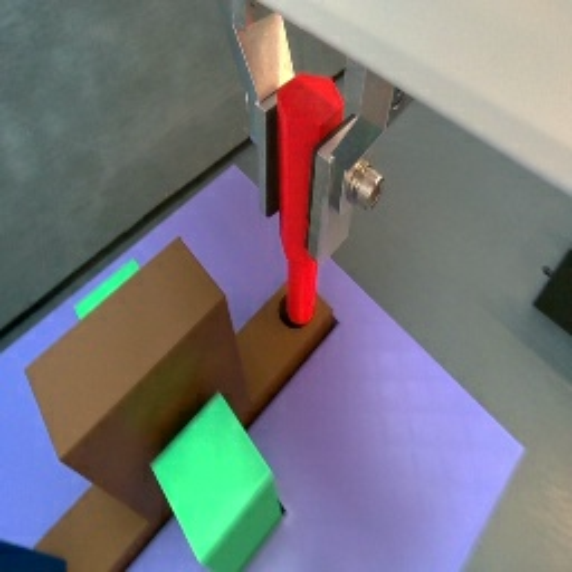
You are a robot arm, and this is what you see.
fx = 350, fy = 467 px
[request] depth from camera for point <21, 289>
(Unit: cm) No need to be exact. Say it as you would aloud.
[reply] Twenty-eight centimetres.
[request] What's the camera's distance to point <273, 150>, in cm? No need to be exact. Say it as you would aloud.
[reply] Fourteen centimetres.
[request] Which one is less deep in the scene, point <327, 329> or point <322, 99>?
[reply] Point <322, 99>.
